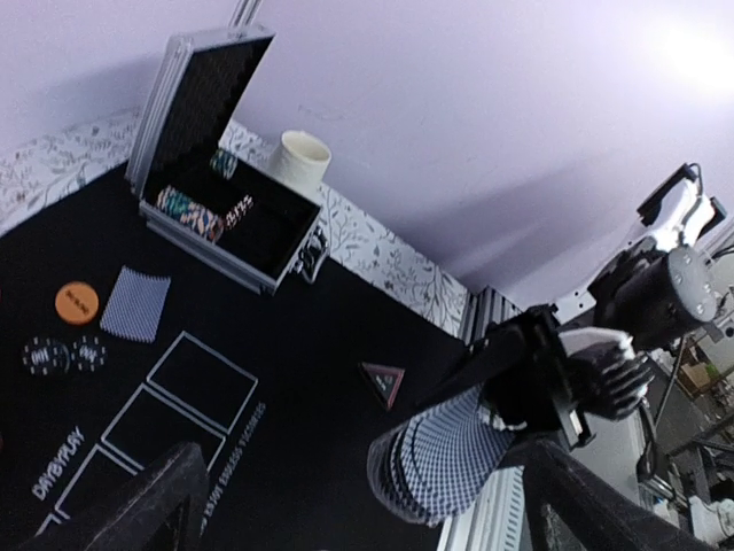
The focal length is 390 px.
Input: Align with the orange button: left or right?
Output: left
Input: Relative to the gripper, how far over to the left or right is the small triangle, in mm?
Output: right by 23 mm
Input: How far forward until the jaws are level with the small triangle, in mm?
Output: 309 mm
